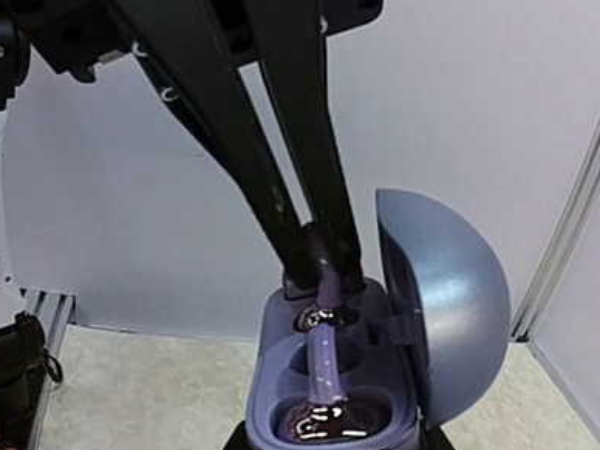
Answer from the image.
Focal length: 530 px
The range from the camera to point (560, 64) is sixty-four centimetres.
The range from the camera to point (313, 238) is ten centimetres.
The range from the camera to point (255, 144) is nine centimetres.
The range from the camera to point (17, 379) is forty-five centimetres.
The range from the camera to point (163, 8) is nine centimetres.
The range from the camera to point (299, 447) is seven centimetres.
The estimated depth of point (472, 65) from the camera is sixty-two centimetres.
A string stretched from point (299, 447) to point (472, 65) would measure sixty-four centimetres.
